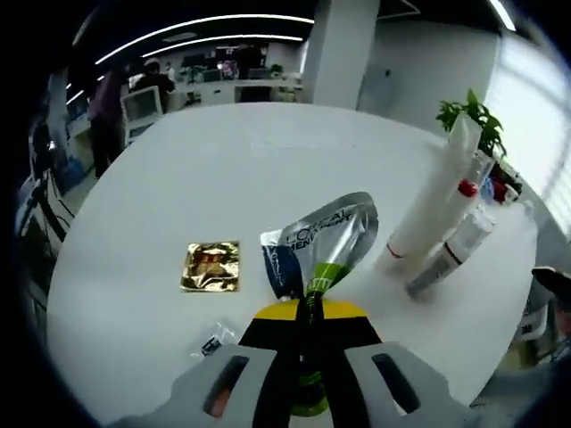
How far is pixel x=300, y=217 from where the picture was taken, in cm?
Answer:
about 25.3 cm
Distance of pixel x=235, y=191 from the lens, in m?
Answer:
about 0.275 m
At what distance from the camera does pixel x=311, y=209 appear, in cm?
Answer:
about 26.8 cm
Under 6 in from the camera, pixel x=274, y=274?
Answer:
yes
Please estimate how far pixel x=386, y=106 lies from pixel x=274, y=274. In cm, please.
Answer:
about 319.0 cm
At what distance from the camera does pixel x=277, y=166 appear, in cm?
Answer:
about 34.2 cm
